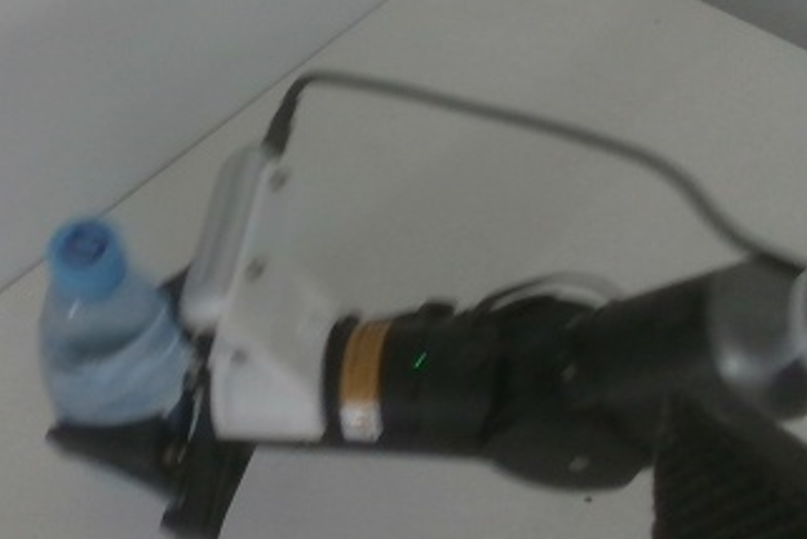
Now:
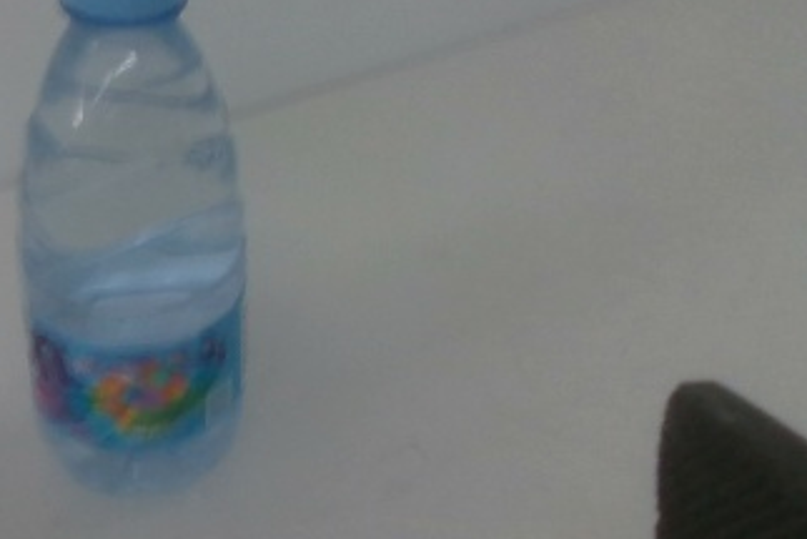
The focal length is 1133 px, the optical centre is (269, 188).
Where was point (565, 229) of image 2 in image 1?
[374, 260]
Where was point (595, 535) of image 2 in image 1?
[406, 503]
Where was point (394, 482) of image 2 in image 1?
[290, 494]
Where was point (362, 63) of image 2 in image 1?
[215, 128]
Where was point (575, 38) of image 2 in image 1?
[368, 55]
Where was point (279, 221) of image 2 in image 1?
hidden
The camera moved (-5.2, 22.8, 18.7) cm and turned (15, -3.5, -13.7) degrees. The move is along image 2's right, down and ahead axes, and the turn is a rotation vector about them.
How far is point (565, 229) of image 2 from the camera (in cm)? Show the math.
Match in image 1: (374, 260)
Lens distortion: small
Corrected for the turn = (374, 260) rotated by (-15, 3.5, 13.7) degrees = (394, 603)
Shift in y = 603 - 229 = 374 px
Pixels from centre = 603 - 188 = 415 px
Depth = (focal length · move down - pixels from centre · move ahead) / shift = (1133 · 22.8 - 415 · 18.7) / 374 = (25832.4 - 7760.5) / 374 = 18071.9 / 374 = 48.3 cm
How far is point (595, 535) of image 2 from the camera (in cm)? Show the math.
Match in image 1: (406, 503)
Lens distortion: small
Corrected for the turn = (406, 503) rotated by (-15, 3.5, 13.7) degrees = (370, 895)
Shift in y = 895 - 535 = 360 px
Pixels from centre = 895 - 188 = 707 px
Depth = (focal length · move down - pixels from centre · move ahead) / shift = (1133 · 22.8 - 707 · 18.7) / 360 = (25832.4 - 13220.9) / 360 = 12611.5 / 360 = 35.0 cm
